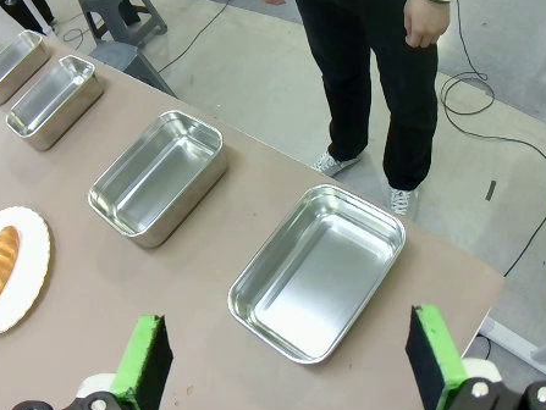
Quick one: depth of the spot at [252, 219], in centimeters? approx. 56.4 centimeters
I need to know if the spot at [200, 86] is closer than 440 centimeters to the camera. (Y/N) Y
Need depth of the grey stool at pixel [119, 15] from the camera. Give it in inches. approx. 80.7 inches
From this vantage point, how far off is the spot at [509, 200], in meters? approx. 1.433 meters
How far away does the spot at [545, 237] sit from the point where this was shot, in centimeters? approx. 133.6 centimeters
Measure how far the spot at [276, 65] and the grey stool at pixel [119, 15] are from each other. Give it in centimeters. approx. 87.6 centimeters
